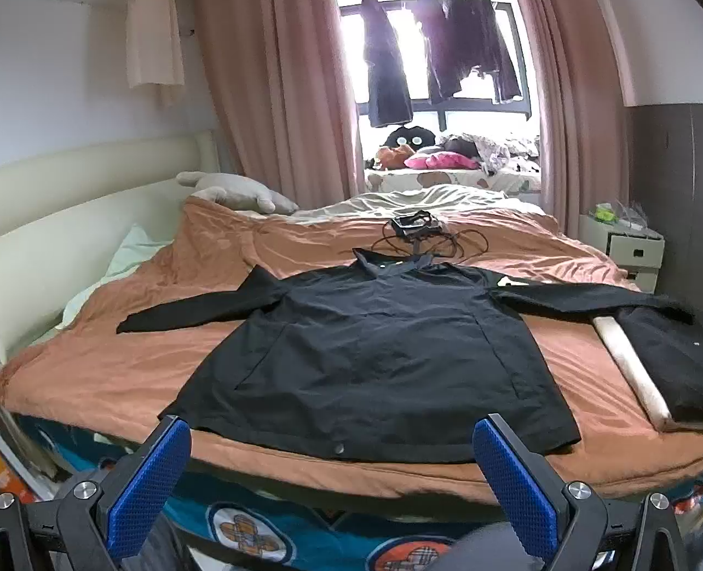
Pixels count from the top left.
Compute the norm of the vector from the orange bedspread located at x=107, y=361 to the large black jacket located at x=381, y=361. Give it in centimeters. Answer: Estimated: 60.9 cm.
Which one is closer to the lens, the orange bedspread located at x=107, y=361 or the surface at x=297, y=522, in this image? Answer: Looks like the surface at x=297, y=522.
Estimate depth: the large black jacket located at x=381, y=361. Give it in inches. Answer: Depth: 19.9 in.
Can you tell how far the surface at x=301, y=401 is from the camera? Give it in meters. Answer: The camera is 0.426 m from the surface at x=301, y=401.
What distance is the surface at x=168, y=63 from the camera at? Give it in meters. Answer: It's 1.357 m away.
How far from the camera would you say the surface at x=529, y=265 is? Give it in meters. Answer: Roughly 0.872 m.
